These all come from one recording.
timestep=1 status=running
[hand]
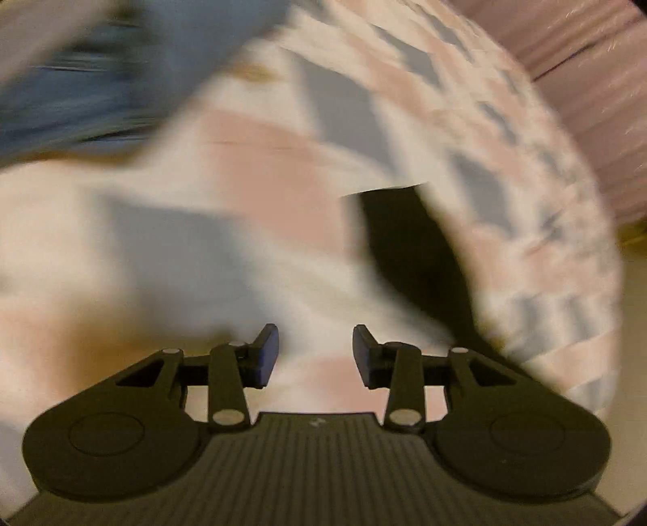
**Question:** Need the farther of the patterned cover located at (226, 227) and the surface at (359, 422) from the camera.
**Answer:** patterned cover located at (226, 227)

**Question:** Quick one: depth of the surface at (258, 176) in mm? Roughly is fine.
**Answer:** 287

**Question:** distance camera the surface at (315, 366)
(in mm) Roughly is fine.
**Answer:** 278

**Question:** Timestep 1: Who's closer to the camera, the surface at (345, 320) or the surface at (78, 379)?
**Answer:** surface at (78, 379)

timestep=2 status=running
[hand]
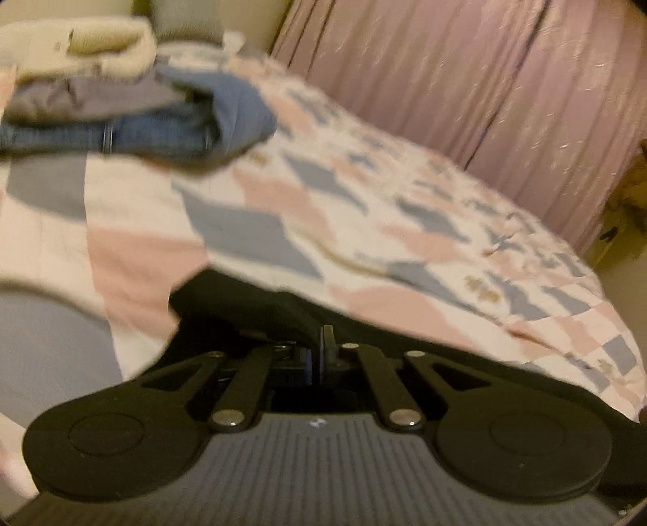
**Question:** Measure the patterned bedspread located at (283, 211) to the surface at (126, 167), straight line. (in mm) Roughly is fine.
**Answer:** 227

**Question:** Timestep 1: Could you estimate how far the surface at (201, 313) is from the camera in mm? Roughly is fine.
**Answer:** 234

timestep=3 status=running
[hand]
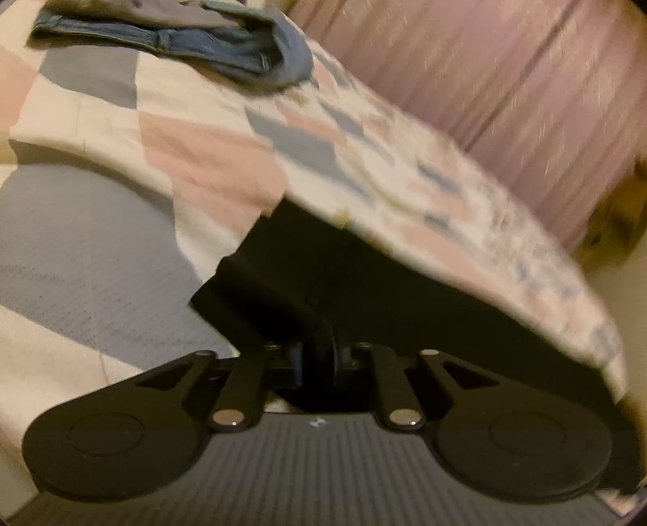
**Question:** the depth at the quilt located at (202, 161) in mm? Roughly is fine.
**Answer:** 217

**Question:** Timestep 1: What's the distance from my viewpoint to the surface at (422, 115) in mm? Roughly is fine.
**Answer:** 415

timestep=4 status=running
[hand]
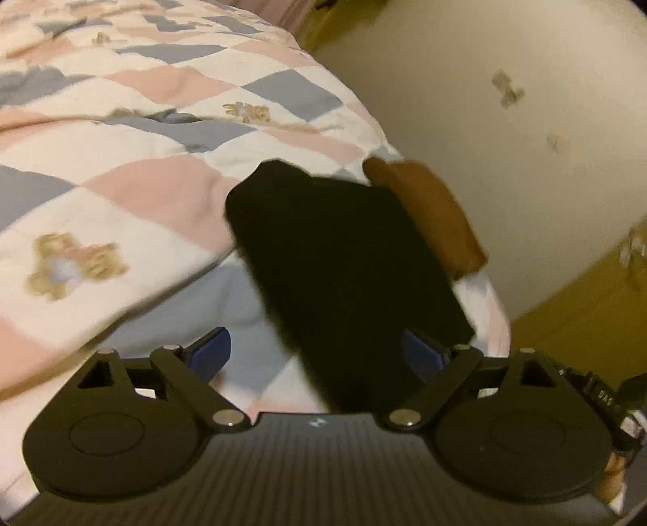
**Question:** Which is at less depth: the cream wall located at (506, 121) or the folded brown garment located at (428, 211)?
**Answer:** folded brown garment

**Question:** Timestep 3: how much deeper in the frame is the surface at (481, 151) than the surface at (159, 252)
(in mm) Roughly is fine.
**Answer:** 1467

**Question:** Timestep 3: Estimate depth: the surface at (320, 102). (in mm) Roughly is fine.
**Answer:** 537

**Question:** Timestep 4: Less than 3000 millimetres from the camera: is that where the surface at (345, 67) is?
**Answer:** yes

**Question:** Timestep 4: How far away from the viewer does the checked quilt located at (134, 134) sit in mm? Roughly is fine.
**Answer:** 256

